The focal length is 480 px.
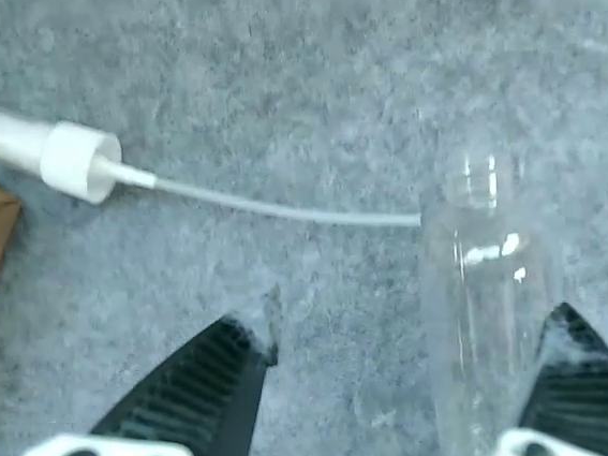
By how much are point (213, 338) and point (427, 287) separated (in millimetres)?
95

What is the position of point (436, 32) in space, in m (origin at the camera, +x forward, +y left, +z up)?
(0.157, -0.042, 0.062)

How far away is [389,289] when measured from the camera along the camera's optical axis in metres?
0.178

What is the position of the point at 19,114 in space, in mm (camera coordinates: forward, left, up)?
(169, 99, 40)

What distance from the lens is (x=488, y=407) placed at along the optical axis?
0.186 meters

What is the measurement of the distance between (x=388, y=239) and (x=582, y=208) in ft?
0.216

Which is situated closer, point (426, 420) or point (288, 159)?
point (288, 159)

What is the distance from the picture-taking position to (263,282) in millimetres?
179

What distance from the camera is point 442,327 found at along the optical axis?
180mm

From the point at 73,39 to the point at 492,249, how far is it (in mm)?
161

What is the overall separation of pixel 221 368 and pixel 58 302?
0.114 metres

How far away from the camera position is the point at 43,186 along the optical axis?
6.88 inches

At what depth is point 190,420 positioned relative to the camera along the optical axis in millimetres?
87

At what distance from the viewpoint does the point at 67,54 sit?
164mm

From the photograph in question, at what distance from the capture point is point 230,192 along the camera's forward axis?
17.2cm

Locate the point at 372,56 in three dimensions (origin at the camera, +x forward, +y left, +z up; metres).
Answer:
(0.159, -0.022, 0.056)

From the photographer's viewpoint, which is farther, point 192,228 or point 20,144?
point 192,228

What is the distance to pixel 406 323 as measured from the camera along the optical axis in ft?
0.592

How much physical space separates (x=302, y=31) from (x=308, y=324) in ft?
0.337

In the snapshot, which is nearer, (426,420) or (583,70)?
(583,70)

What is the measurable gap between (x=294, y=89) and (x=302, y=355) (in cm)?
9.8
